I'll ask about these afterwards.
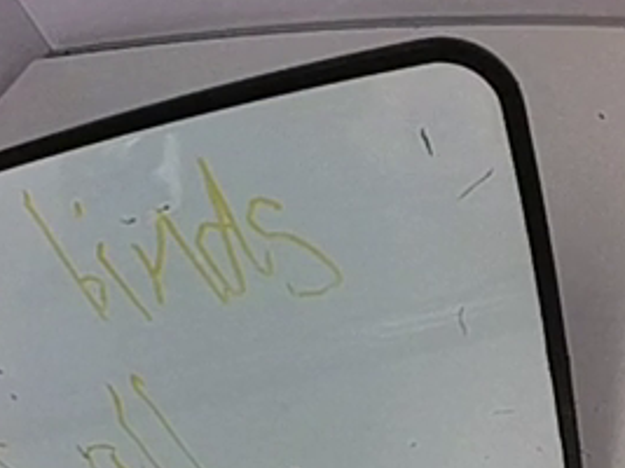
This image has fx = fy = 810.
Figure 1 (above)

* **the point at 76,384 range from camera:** 28.5 centimetres
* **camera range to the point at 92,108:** 72.5 centimetres
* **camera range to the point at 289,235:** 23.2 centimetres
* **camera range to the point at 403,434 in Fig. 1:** 26.5 centimetres
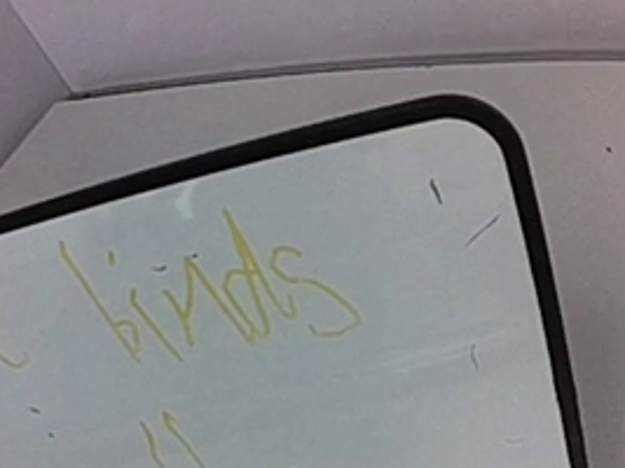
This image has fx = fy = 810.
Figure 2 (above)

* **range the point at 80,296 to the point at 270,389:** 7.4 centimetres
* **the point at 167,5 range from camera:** 77.4 centimetres
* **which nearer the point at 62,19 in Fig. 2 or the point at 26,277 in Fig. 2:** the point at 26,277 in Fig. 2
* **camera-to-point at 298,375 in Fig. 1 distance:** 26.0 centimetres
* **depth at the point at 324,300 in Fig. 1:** 24.1 centimetres
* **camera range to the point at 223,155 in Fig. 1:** 22.2 centimetres
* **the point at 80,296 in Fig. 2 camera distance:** 27.1 centimetres
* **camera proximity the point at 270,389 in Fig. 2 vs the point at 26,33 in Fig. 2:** the point at 270,389 in Fig. 2
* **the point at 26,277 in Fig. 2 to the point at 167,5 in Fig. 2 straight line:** 55.8 centimetres
